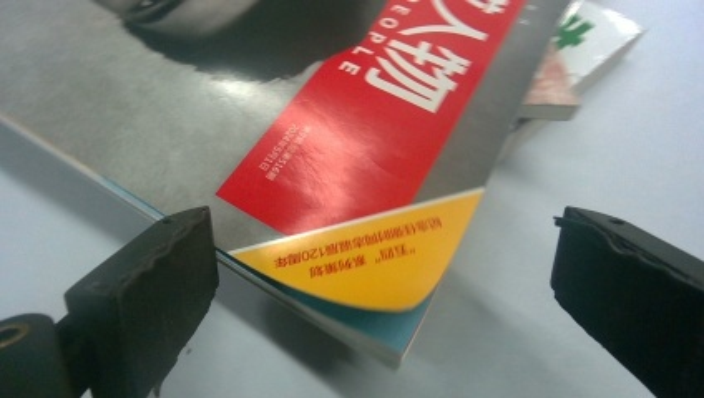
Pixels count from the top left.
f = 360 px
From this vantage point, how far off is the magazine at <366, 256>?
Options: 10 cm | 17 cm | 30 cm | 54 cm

10 cm

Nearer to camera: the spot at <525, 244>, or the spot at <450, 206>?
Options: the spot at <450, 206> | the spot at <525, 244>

the spot at <450, 206>

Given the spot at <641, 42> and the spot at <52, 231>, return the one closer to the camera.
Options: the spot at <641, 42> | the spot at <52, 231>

the spot at <52, 231>

